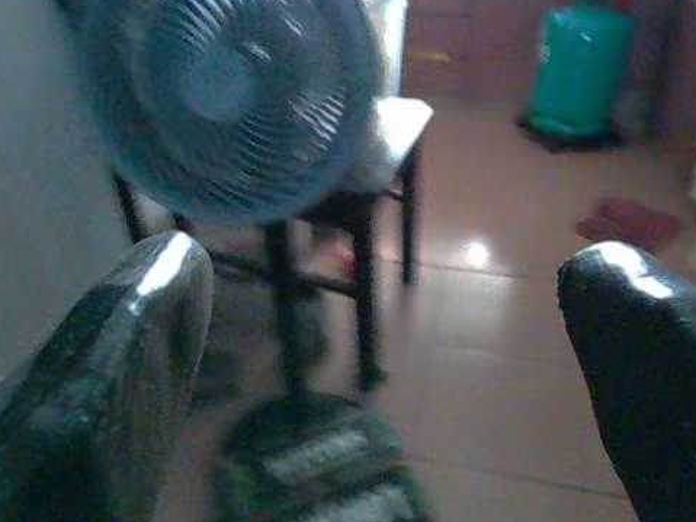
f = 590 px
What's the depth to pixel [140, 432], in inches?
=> Maybe 2.8 inches.
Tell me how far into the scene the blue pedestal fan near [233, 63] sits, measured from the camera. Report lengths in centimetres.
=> The camera is 45.1 centimetres from the blue pedestal fan near [233, 63].
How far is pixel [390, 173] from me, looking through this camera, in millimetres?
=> About 889 millimetres from the camera.
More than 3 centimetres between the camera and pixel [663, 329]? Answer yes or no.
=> Yes.
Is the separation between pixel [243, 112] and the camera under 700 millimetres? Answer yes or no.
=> Yes.
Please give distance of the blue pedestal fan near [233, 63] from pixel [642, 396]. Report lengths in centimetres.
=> My estimate is 43.0 centimetres.
